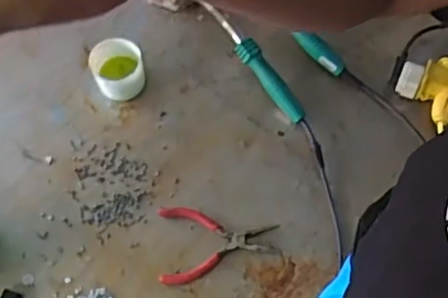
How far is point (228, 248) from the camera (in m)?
0.798
